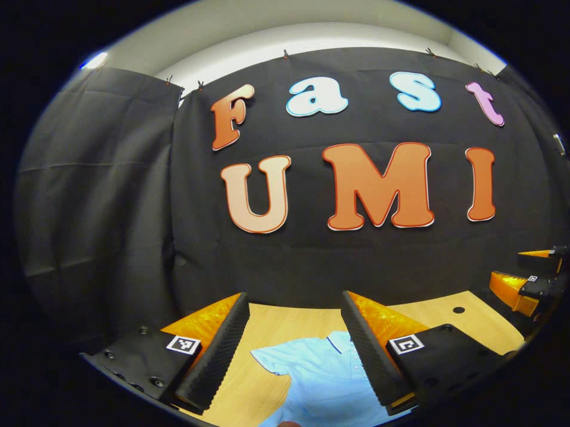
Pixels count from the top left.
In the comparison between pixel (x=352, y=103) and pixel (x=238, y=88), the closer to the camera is pixel (x=352, y=103).
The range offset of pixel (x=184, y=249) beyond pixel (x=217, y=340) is 0.810 meters.
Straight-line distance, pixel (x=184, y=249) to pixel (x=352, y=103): 1.114 meters.
